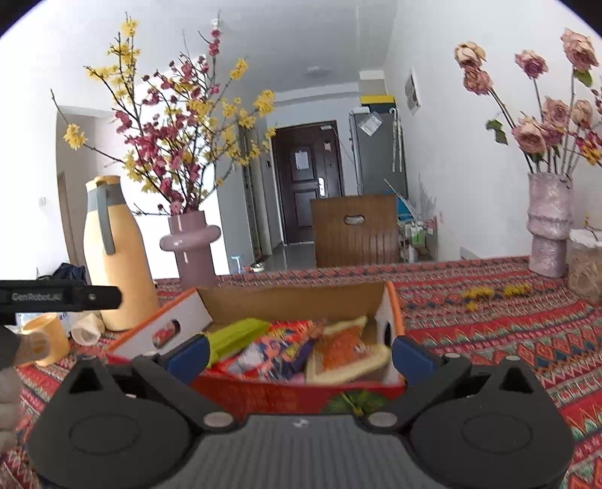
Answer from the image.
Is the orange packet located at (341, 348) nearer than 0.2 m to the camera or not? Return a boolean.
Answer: false
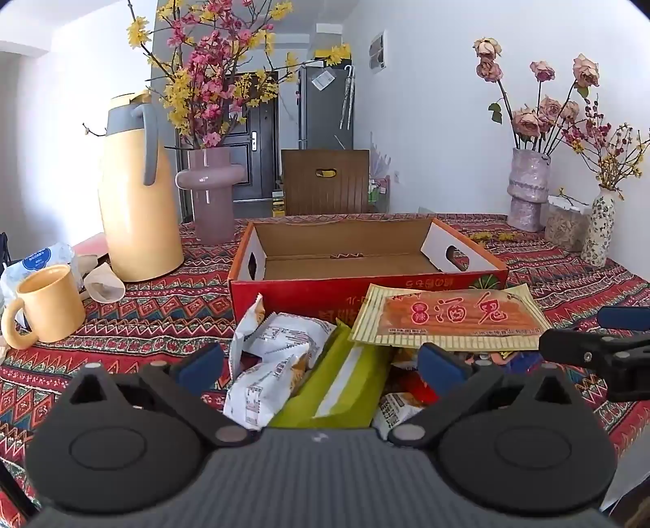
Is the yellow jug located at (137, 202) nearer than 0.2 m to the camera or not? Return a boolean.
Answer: false
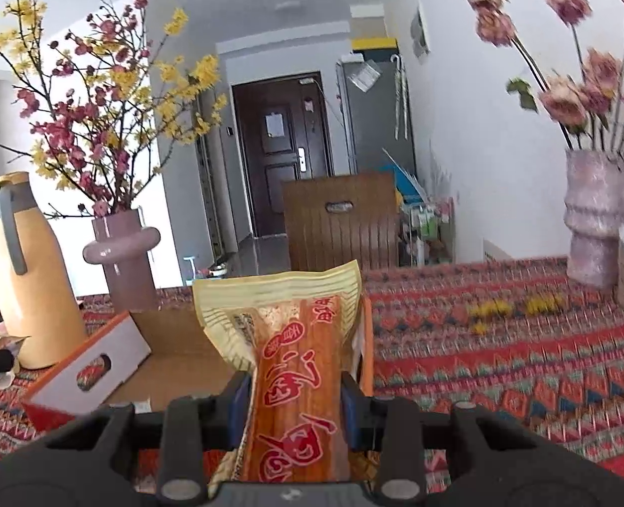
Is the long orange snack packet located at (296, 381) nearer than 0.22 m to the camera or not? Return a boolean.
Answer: true
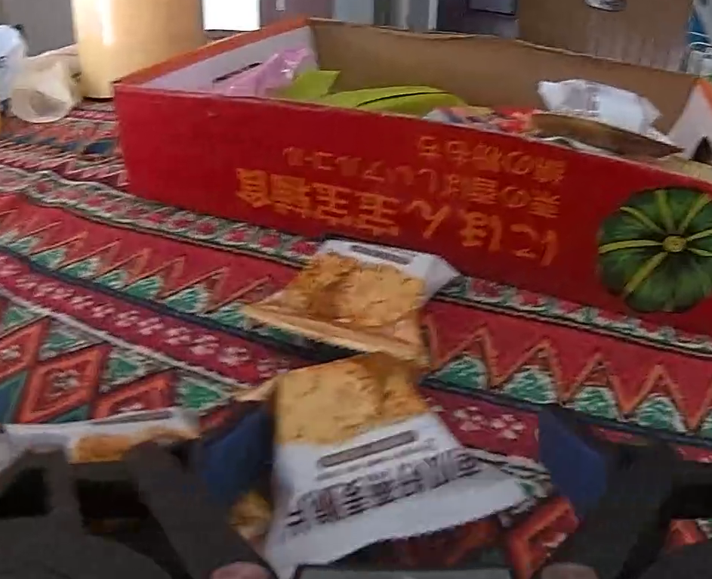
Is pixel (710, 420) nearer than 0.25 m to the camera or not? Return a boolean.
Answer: true
